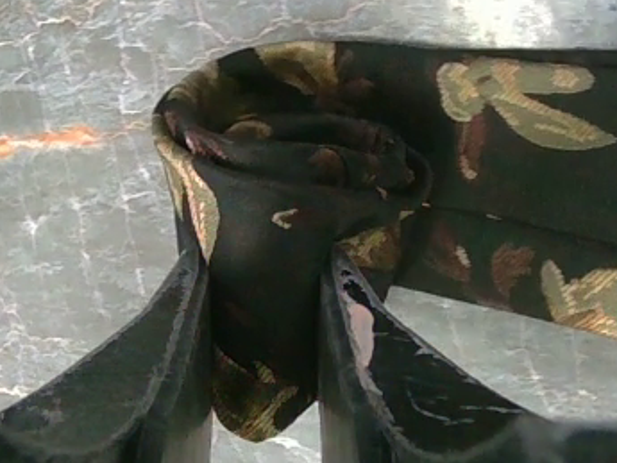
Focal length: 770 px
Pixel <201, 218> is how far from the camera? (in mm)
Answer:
The camera is 130 mm from pixel <201, 218>.
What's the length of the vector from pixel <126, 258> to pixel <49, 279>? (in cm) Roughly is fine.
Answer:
Around 3 cm, point to point.
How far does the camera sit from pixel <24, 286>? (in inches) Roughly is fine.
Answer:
Looks like 9 in.
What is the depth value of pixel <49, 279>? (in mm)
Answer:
235 mm.
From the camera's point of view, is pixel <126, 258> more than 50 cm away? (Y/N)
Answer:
N.
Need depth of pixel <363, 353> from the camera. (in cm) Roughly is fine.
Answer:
10 cm, roughly.
